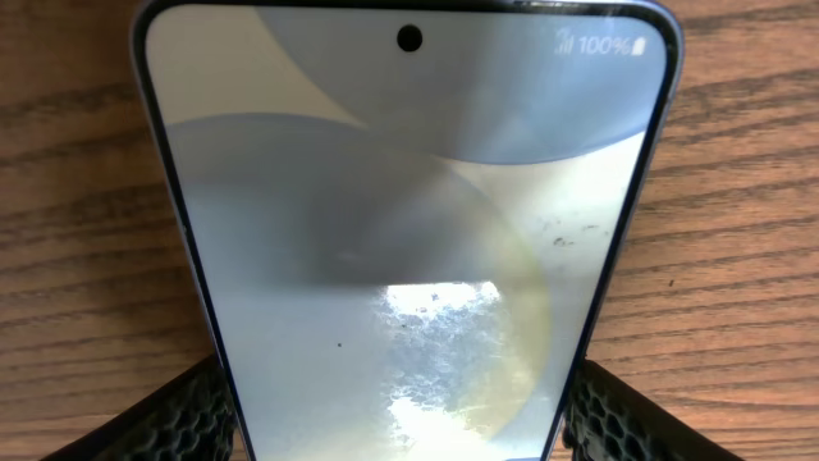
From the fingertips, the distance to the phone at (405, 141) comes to 6 cm.
